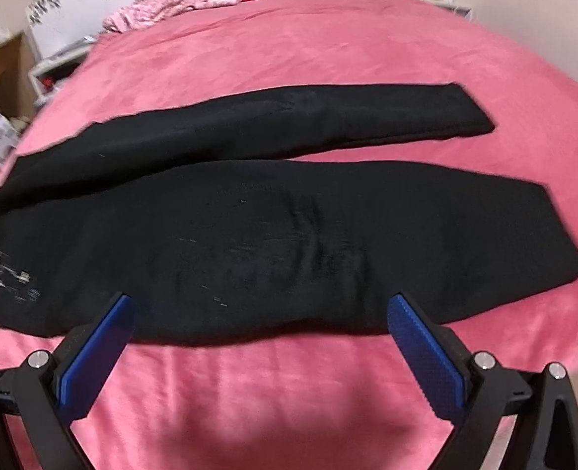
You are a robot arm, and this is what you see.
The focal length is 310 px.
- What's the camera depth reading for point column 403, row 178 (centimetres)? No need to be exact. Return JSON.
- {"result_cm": 30}
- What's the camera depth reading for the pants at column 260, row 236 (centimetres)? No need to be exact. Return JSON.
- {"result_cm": 26}
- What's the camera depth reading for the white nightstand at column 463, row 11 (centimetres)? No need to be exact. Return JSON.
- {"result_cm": 146}
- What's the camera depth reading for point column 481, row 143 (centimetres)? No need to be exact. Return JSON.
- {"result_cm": 36}
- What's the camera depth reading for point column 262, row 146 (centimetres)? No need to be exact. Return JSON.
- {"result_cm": 32}
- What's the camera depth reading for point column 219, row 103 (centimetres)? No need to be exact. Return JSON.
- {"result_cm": 33}
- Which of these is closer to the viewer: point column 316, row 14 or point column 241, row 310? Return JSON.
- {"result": "point column 241, row 310"}
